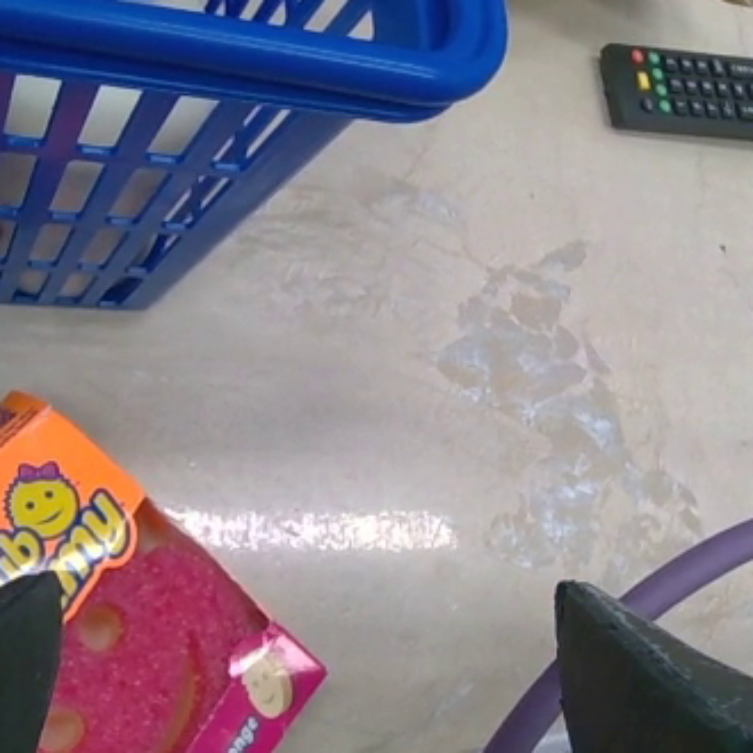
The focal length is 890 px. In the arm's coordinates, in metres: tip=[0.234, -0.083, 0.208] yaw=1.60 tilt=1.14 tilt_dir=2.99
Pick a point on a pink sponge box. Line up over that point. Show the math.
Pink sponge box: pixel (181, 683)
Going straight down, the gripper lands at: (146, 636)
Offset right in the image: about 0.013 m
Offset up in the image: about -0.015 m
Image right, in the arm's axes = (cos(yaw), sin(yaw)) = (cos(1.60), sin(1.60)) = (-0.029, 1.000)
Image up, in the arm's axes = (-sin(yaw), cos(yaw)) = (-1.000, -0.029)
Move = offset right * image right + offset up * image up = 0.013 * (-0.029, 1.000) + (-0.015) * (-1.000, -0.029) = (0.015, 0.013) m
Target = tip + move = (0.234, -0.083) + (0.015, 0.013) = (0.249, -0.070) m
Length of the move = sqrt(0.015^2 + 0.013^2) = 0.01985 m
Lined up before the move (within 0.02 m)? 0.01985 < 0.02, so yes
